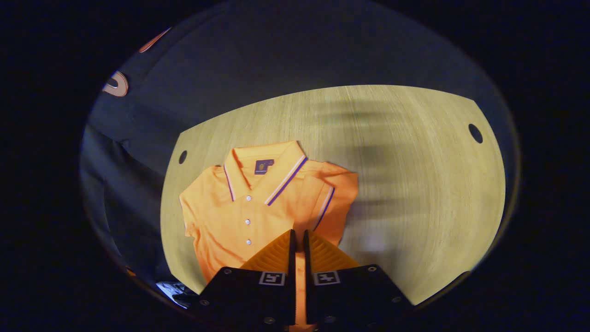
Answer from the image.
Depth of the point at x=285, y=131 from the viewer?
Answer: around 270 mm
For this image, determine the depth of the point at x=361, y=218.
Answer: around 175 mm
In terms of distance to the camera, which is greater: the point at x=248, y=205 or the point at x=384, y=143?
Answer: the point at x=248, y=205
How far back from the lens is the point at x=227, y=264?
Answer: around 212 mm
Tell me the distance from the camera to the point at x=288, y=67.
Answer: around 213 mm
